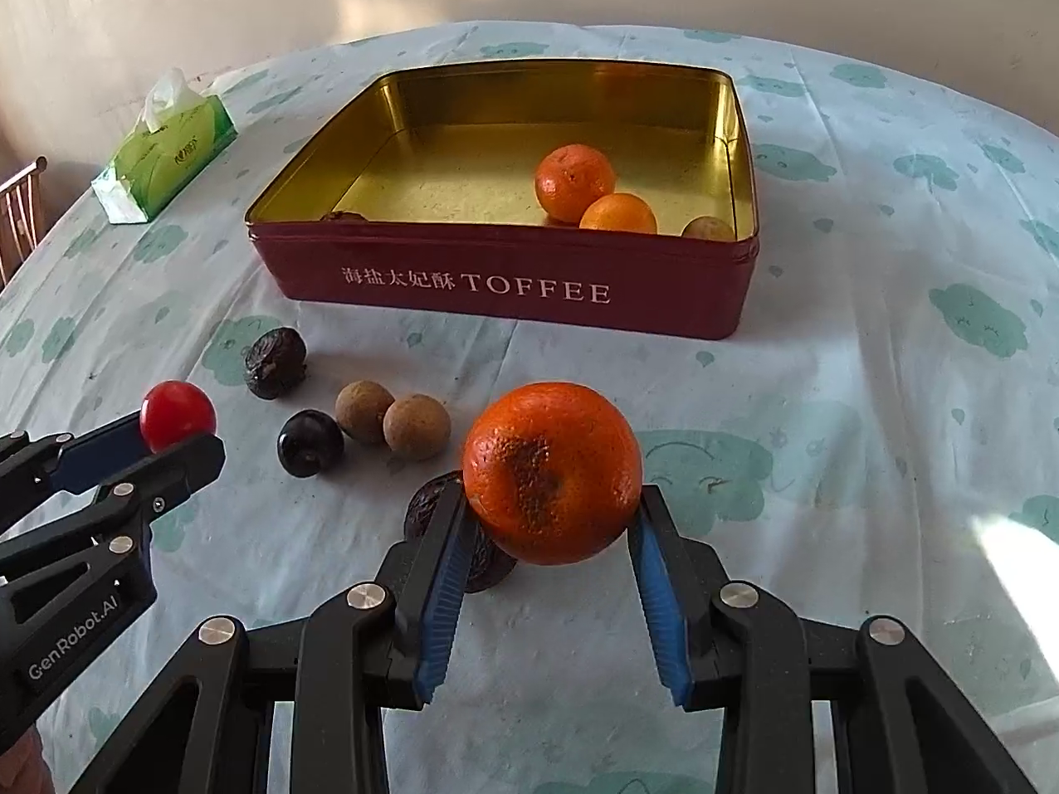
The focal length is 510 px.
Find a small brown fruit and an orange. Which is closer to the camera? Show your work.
Small brown fruit: at (361, 406), depth ≈ 17.6 cm
Orange: at (550, 458), depth ≈ 10.2 cm
Comparison: 10.2 < 17.6
Closer: orange
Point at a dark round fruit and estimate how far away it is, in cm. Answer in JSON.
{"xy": [310, 443], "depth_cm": 17.3}
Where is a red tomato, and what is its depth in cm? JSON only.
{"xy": [177, 409], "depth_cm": 14.4}
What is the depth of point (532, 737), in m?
0.125
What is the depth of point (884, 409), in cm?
17.5
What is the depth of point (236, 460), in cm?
19.1
